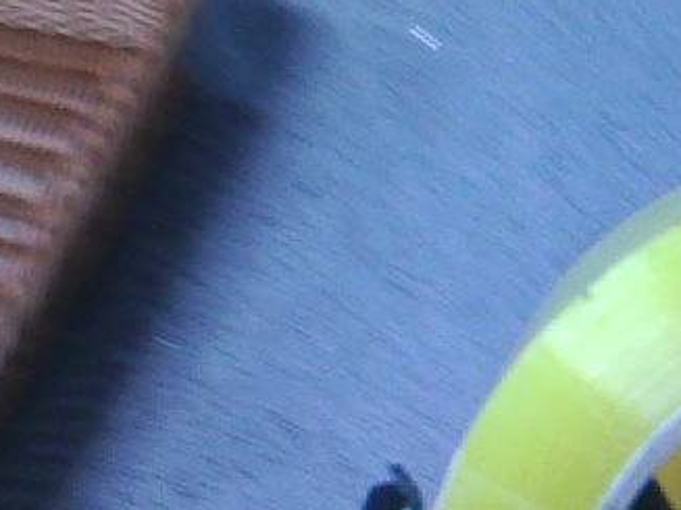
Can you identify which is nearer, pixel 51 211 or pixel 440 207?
pixel 51 211

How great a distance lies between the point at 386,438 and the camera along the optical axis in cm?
40.1

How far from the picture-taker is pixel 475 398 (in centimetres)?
40.0

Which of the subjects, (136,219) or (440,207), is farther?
(136,219)

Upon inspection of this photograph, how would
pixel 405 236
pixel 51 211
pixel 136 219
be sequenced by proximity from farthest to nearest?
pixel 136 219, pixel 405 236, pixel 51 211

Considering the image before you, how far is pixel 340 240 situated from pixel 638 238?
1.203 ft

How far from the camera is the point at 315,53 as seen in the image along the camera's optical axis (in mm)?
516

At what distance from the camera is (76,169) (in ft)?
1.387

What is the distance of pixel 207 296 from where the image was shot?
457mm

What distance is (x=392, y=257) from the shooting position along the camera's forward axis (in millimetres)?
445

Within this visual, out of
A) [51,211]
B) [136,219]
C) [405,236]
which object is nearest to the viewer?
[51,211]

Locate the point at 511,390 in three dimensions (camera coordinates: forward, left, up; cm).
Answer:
(8.9, -1.5, -1.2)

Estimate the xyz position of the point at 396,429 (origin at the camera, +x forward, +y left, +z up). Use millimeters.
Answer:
(402, -22, -69)

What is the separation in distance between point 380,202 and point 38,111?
179 mm

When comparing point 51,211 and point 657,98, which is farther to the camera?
point 657,98

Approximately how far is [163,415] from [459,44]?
0.729 ft

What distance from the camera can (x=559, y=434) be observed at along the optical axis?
87 mm

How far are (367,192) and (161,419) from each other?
133 millimetres

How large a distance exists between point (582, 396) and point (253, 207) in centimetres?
39.7

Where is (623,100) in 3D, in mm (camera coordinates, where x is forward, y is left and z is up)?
(454, -129, 71)

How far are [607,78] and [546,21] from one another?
0.046m

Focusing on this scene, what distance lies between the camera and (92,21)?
52.2cm

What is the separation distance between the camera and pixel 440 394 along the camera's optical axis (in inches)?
15.95
